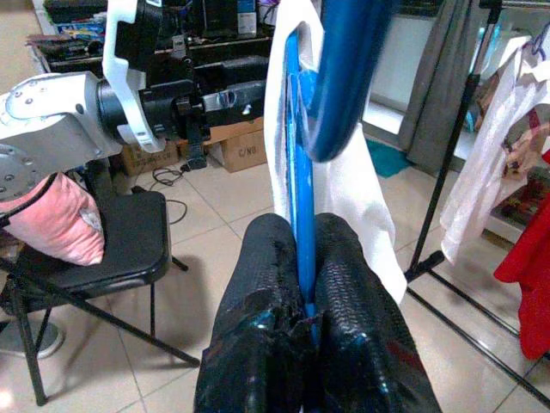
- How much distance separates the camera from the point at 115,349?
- It's 41 in away.
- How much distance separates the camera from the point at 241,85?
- It's 9 in away.
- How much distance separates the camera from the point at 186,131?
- It's 9 in away.
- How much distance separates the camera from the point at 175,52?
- It's 9 in away.
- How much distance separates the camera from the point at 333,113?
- It's 2 in away.
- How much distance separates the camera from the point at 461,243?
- It's 35 in away.
